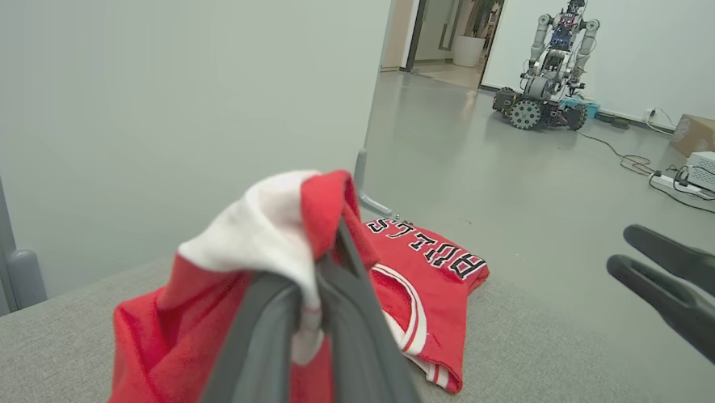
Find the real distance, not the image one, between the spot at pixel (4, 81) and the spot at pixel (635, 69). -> That's roughly 3396mm.
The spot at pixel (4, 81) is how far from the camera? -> Depth: 442mm.
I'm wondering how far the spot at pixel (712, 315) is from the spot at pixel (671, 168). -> Approximately 2320mm.
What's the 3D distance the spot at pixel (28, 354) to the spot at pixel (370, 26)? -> Roughly 1036mm.
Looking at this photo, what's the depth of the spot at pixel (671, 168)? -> I'd say 2036mm.
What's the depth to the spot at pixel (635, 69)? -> 2833mm.
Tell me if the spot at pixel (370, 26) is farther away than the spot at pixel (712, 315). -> yes
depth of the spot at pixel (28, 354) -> Maybe 267mm.
